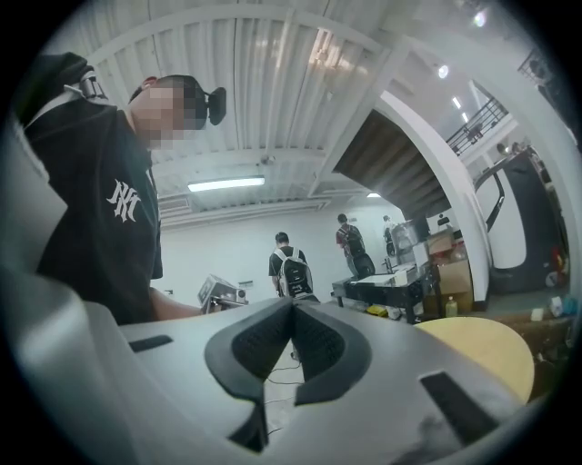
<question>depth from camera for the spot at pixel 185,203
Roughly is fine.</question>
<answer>I'd say 233 cm.</answer>
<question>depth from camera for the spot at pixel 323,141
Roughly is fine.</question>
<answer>I'd say 194 cm.</answer>
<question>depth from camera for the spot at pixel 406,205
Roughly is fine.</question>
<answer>I'd say 242 cm.</answer>
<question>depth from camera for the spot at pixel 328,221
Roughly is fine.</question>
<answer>I'd say 364 cm.</answer>
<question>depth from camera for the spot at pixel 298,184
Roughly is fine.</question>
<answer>I'd say 299 cm.</answer>
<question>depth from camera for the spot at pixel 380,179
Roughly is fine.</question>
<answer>I'd say 223 cm.</answer>
